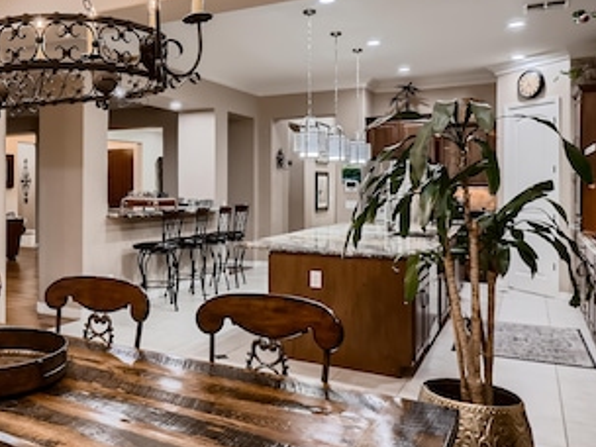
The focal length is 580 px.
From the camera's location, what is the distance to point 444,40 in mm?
6560

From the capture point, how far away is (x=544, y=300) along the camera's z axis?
7.55 metres

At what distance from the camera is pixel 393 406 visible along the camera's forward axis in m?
1.81

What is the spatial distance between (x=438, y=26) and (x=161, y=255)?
4084 millimetres

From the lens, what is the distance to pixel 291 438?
4.99 ft

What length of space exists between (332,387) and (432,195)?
3.70 feet

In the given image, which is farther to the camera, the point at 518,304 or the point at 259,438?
the point at 518,304

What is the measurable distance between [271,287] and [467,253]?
197cm

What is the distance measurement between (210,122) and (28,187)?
254 inches

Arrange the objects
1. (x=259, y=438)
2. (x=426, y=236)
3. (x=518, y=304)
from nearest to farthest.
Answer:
1. (x=259, y=438)
2. (x=426, y=236)
3. (x=518, y=304)

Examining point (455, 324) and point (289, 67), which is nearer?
point (455, 324)

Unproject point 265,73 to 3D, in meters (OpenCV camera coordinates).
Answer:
(-0.49, -2.13, 8.20)

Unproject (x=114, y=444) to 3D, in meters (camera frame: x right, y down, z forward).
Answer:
(-0.45, 0.53, 1.39)

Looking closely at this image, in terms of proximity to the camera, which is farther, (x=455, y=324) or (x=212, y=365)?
(x=455, y=324)

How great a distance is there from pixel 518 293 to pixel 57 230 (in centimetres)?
562

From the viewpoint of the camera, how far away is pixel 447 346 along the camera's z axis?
5296mm

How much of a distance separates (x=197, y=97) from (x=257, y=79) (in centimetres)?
97

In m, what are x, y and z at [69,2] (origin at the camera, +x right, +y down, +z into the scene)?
(-1.43, -1.39, 3.36)

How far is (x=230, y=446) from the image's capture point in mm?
1443

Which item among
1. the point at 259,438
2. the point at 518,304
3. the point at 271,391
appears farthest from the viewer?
the point at 518,304

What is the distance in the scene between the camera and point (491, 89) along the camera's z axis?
29.1 feet

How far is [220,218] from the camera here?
8.34 m

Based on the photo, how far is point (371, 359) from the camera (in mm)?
4362
